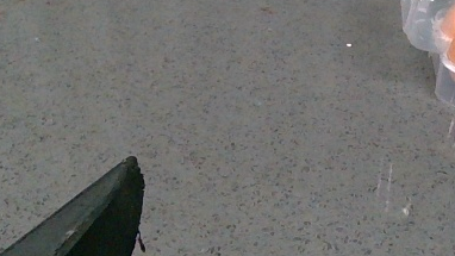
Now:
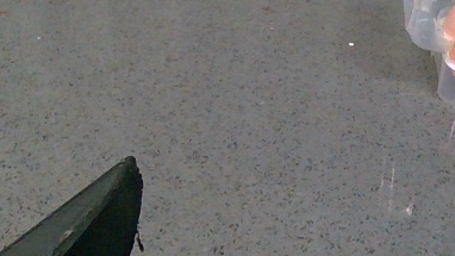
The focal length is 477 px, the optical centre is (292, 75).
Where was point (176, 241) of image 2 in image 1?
[173, 242]
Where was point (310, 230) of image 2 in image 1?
[307, 231]
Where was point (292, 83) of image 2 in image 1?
[290, 84]
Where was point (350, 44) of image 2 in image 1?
[348, 45]
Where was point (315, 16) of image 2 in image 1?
[312, 16]
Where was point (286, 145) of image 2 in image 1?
[283, 146]
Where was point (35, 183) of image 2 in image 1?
[32, 185]
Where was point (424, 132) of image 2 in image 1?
[422, 133]
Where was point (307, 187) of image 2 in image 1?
[305, 188]
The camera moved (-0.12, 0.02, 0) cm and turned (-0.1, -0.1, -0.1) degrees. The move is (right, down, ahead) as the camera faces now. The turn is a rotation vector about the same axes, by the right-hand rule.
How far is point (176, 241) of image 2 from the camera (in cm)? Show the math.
Match in image 1: (173, 242)
Lens distortion: small
Without the rotation = (173, 242) rotated by (0.1, 0.1, 0.1) degrees = (174, 241)
Disparity in x = 174 - 176 = -2 px, too small to triangulate
Estimated depth: about 24.0 cm
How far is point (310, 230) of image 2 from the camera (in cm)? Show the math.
Match in image 1: (307, 231)
Lens distortion: small
Without the rotation = (307, 231) rotated by (0.1, 0.1, 0.1) degrees = (308, 230)
Disparity in x = 308 - 310 = -2 px, too small to triangulate
Estimated depth: about 25.0 cm
